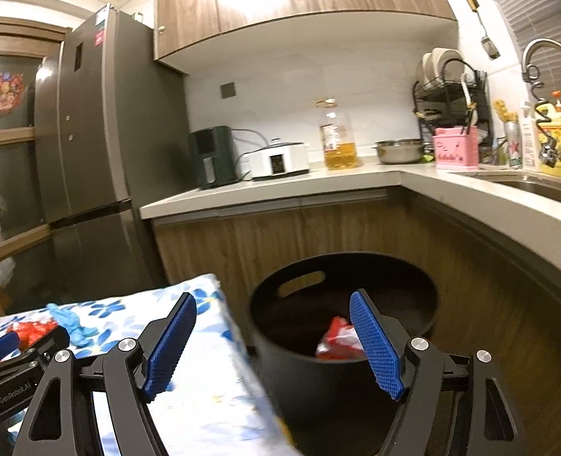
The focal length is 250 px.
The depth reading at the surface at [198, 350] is 306 mm.
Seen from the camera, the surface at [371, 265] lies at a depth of 353 mm.
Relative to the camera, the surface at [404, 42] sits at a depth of 993 mm.
